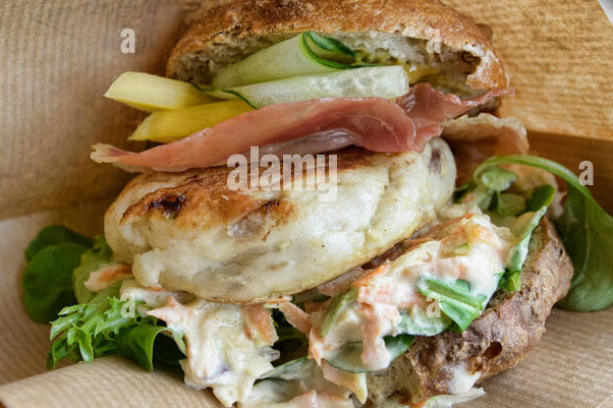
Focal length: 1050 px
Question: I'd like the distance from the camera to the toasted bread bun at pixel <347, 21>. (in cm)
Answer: I'd estimate 30.3 centimetres.

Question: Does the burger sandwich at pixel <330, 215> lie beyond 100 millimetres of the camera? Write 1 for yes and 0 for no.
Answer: 1

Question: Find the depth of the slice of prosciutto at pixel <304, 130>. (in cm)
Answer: 30.3 centimetres, roughly.

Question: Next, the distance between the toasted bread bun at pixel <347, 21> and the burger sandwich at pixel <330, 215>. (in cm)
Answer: The distance is about 5.8 centimetres.

